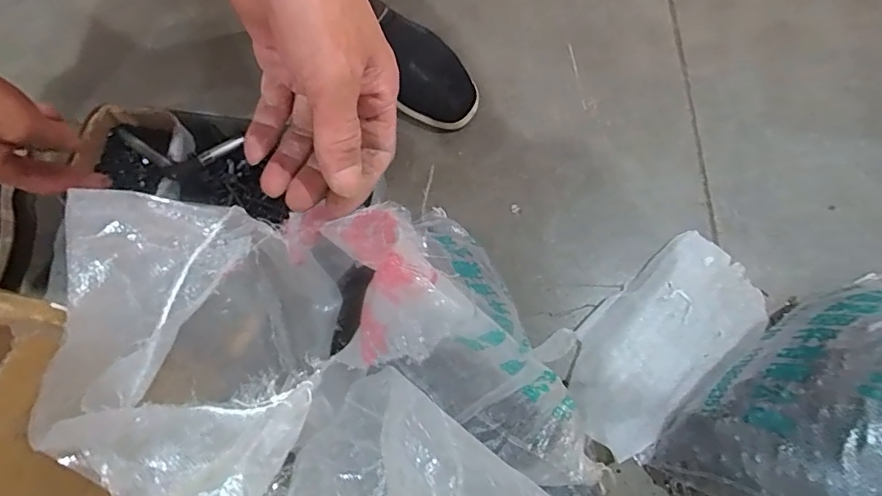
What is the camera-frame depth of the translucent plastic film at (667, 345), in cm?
54.7
